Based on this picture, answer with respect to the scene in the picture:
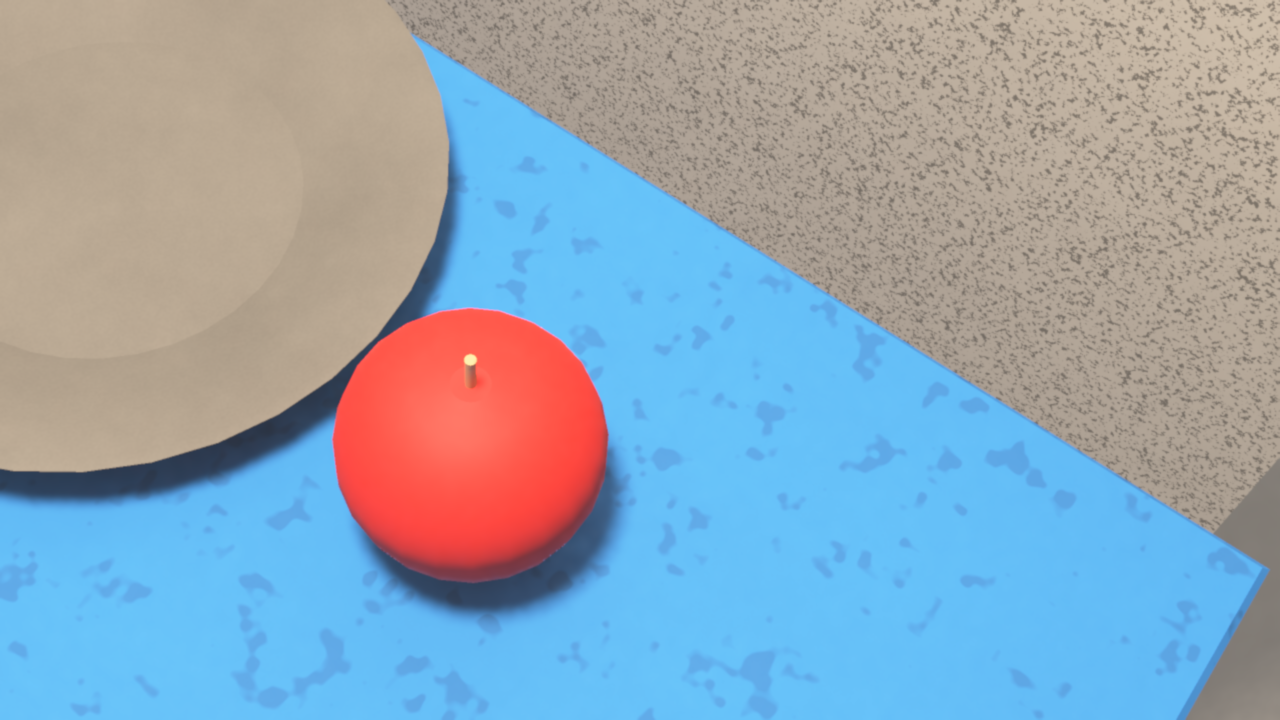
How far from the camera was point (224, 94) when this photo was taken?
46.6 centimetres

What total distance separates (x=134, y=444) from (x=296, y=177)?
0.090 meters

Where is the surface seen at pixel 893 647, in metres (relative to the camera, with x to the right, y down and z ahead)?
(0.058, 0.066, 0.409)

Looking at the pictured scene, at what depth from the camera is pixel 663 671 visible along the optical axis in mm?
402

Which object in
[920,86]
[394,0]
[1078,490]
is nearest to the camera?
[1078,490]

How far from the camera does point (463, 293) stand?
17.59 inches

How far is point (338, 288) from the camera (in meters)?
0.430

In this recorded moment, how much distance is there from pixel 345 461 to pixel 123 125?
135 mm

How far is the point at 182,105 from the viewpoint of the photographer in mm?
464

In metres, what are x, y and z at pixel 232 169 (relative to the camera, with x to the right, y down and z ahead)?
(-0.104, -0.049, 0.455)

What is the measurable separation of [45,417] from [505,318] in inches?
4.34

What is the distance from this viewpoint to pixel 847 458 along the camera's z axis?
432mm

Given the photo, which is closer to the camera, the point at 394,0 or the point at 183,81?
the point at 183,81

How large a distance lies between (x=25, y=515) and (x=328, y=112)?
128 millimetres

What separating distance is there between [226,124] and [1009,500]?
0.724ft

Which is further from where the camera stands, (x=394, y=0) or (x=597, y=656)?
(x=394, y=0)

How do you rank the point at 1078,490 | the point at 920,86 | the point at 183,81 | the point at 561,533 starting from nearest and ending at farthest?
the point at 561,533, the point at 1078,490, the point at 183,81, the point at 920,86

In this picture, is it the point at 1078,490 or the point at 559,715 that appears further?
the point at 1078,490

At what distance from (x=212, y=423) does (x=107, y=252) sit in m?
0.065

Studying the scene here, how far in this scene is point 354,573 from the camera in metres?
0.408

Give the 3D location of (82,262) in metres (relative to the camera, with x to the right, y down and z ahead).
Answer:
(-0.137, -0.024, 0.438)

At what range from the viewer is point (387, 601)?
405 mm

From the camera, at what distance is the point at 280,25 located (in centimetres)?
47.0
